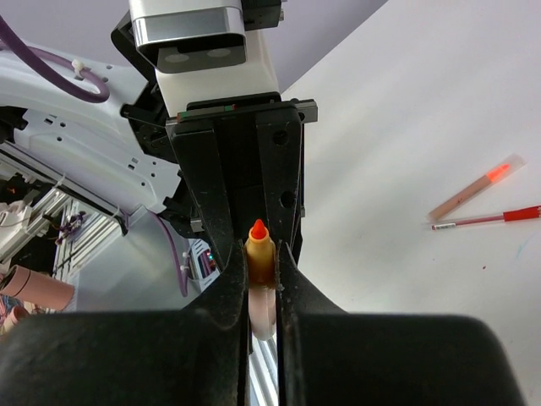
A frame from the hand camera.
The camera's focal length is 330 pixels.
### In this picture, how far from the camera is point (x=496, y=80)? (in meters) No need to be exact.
0.44 m

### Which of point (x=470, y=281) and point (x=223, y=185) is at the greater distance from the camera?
Point (x=470, y=281)

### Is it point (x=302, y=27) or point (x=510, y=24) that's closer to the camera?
Point (x=510, y=24)

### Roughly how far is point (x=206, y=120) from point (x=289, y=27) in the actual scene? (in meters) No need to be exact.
0.66 m

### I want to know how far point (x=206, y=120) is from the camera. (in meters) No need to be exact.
0.16 m

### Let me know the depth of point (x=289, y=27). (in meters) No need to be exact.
0.71 m

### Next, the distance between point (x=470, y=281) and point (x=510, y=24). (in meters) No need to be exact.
0.40 m

